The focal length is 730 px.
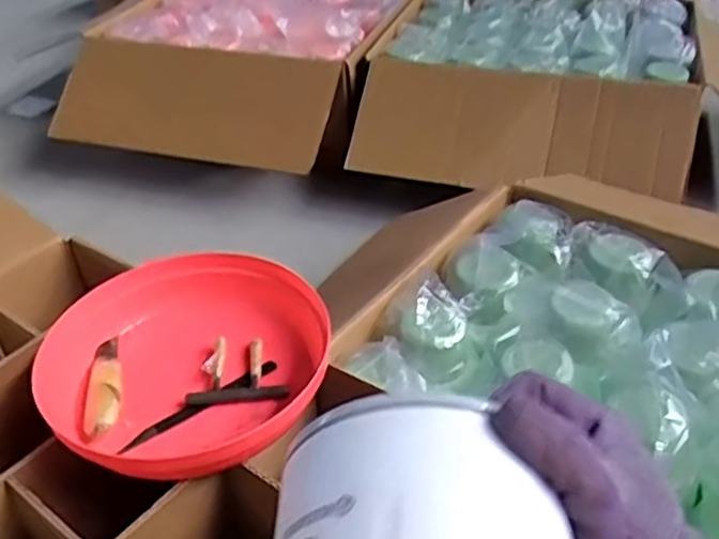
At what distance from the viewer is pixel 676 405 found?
2.491ft

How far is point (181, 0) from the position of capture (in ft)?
6.696

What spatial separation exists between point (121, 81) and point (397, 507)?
5.710ft

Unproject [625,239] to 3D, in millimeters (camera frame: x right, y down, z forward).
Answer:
(378, -43, 1037)

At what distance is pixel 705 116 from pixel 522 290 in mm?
1847

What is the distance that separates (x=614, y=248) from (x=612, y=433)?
0.750 meters

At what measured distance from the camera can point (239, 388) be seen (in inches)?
22.79

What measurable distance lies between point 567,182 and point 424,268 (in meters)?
0.581

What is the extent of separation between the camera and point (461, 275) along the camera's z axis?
99.7 centimetres

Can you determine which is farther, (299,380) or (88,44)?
(88,44)

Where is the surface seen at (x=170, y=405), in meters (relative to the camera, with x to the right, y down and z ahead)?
(-0.149, 0.108, 0.578)

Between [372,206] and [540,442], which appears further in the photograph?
[372,206]

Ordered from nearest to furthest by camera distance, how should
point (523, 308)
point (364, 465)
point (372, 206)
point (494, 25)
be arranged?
point (364, 465), point (523, 308), point (372, 206), point (494, 25)

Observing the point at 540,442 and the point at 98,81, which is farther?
the point at 98,81

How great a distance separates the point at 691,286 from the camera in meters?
0.947

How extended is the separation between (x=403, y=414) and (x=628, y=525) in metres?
0.100

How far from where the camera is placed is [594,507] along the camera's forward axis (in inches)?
11.44

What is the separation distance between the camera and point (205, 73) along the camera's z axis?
1721 millimetres

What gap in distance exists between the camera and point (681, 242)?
1.046 m

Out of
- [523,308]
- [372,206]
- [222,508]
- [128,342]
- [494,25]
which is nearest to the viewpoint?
[222,508]

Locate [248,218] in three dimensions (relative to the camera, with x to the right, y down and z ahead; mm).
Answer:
(-284, -130, 1876)

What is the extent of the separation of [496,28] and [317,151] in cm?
74.4

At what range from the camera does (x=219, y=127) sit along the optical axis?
5.896 ft
